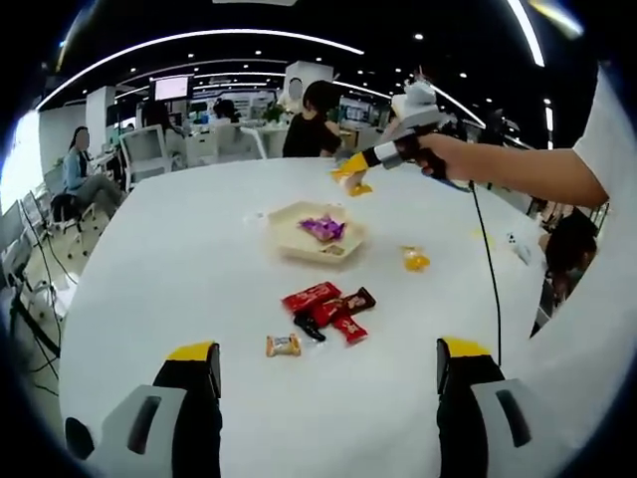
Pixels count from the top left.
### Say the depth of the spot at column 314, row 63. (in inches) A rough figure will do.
158 in

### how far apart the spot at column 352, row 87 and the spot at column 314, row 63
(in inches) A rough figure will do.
51 in

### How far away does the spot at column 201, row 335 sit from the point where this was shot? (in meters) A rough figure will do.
0.23 m

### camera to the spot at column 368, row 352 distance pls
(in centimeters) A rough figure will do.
25 cm

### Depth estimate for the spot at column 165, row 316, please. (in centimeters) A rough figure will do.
23 cm

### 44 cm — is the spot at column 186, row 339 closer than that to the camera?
yes

